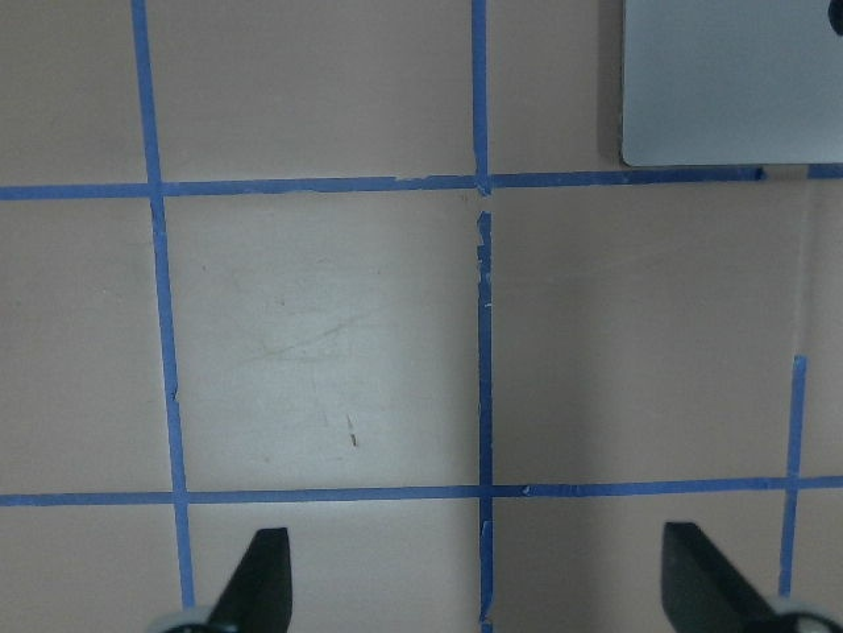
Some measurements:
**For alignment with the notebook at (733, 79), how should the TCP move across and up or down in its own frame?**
20.2 cm right, 19.4 cm up

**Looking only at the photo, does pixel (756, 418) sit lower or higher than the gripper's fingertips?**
higher

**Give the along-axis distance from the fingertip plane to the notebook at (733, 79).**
29.3 cm

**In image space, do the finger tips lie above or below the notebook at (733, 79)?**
below

